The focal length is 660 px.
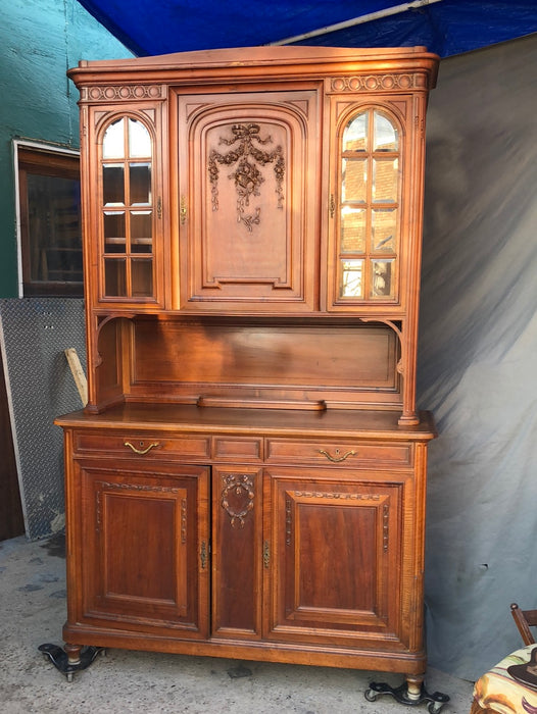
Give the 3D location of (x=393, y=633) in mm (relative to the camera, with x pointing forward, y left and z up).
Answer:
(2621, -495, -1096)

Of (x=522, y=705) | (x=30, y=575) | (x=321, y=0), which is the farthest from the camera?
(x=30, y=575)

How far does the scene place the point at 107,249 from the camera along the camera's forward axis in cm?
284

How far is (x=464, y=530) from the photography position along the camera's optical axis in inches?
122

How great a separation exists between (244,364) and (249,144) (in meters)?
1.03

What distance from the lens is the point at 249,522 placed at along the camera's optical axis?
2.69 meters

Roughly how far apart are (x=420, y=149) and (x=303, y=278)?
0.68 metres

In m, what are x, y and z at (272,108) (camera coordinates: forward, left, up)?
(2.71, -0.01, 1.02)

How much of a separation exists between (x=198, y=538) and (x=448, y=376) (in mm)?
1384

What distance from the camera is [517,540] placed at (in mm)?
2980

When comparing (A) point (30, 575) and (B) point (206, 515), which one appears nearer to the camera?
(B) point (206, 515)

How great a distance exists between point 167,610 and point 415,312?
160 cm

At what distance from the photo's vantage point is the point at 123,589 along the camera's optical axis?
2.82m

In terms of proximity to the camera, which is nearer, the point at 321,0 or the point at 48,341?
the point at 321,0

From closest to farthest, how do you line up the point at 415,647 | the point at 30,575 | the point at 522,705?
the point at 522,705, the point at 415,647, the point at 30,575

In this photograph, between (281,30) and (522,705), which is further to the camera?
(281,30)

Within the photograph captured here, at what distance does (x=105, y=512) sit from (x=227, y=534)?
0.53m

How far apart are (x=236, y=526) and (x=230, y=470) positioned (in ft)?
0.77

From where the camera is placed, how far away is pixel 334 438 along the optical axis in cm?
260

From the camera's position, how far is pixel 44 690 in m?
2.72

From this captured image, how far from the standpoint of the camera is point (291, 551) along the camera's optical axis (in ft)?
8.78

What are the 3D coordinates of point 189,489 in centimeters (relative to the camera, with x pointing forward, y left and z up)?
(272, 33, -54)

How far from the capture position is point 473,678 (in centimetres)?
293
